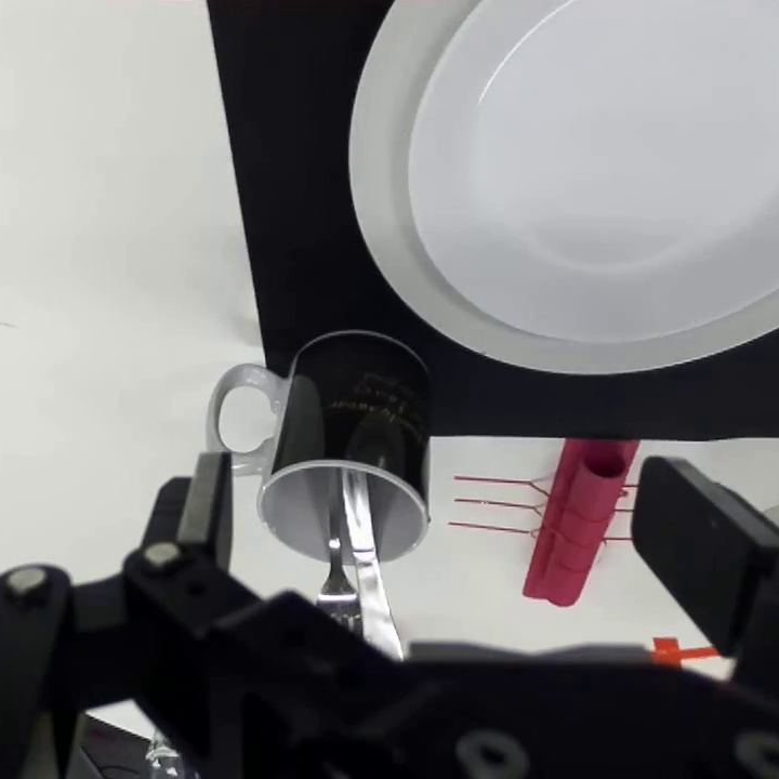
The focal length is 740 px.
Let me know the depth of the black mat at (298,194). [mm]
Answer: Around 366mm.
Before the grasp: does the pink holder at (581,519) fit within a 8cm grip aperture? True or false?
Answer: true
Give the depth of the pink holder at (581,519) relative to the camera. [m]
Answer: Around 0.481m.
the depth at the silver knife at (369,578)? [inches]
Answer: 15.7in or so.
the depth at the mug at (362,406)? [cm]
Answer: I'd say 37.6cm.
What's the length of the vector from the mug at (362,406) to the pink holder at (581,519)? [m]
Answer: roughly 0.200m
